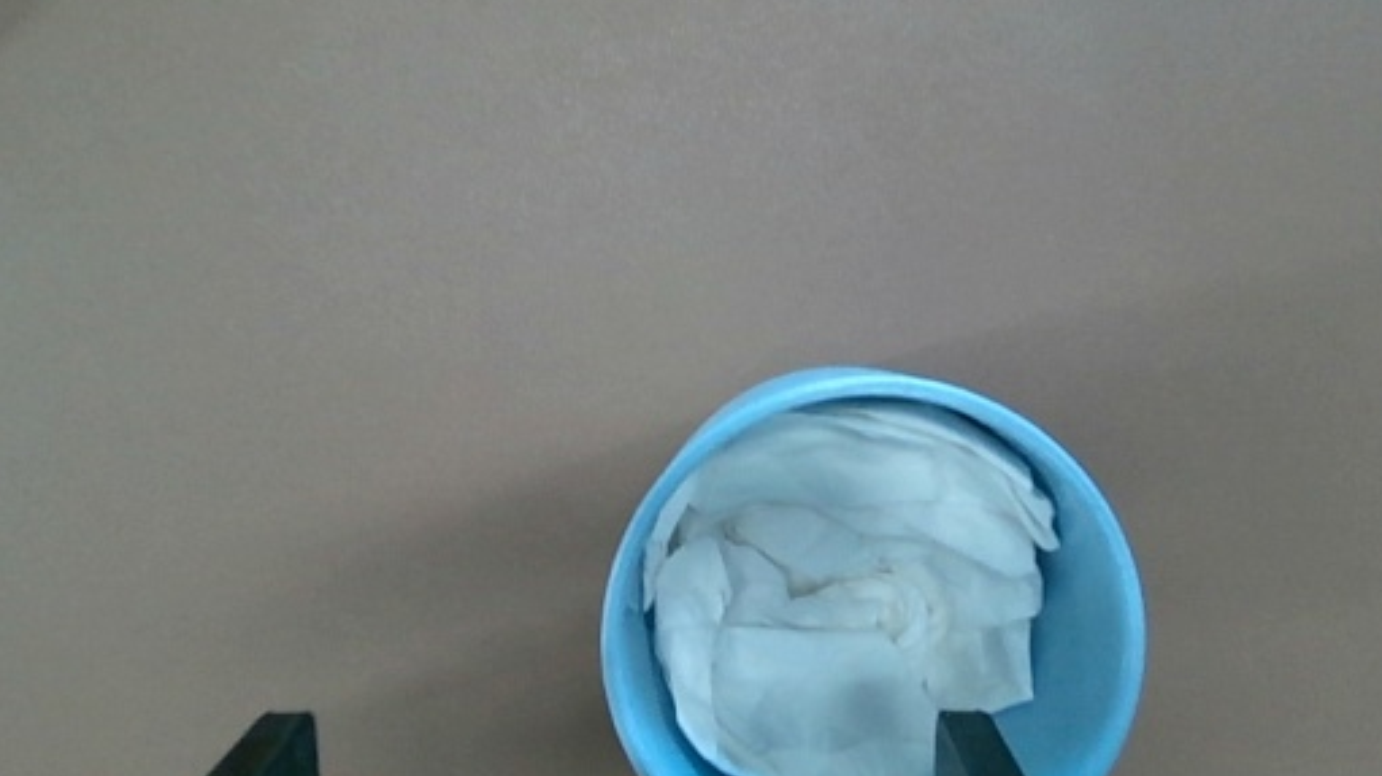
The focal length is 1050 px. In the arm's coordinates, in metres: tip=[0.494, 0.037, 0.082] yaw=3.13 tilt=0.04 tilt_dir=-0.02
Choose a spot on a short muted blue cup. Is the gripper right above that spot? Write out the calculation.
Short muted blue cup: at (1069, 734)
Where the gripper would land: (629, 735)
Offset right in the picture ~ 0.069 m
Offset up in the picture ~ -0.002 m
Picture right, in the arm's axes = (cos(yaw), sin(yaw)) = (cos(3.13), sin(3.13)) = (-1.000, 0.012)
Picture up, in the arm's axes = (-sin(yaw), cos(yaw)) = (-0.012, -1.000)
Move = offset right * picture right + offset up * picture up = 0.069 * (-1.000, 0.012) + (-0.002) * (-0.012, -1.000) = (-0.069, 0.003) m
New position = tip + move = (0.494, 0.037) + (-0.069, 0.003) = (0.425, 0.040) m
Length of the move = sqrt((-0.069)**2 + 0.003**2) = 0.069 m
Lined up (within 0.02 m)? 0.069 >= 0.02, so no
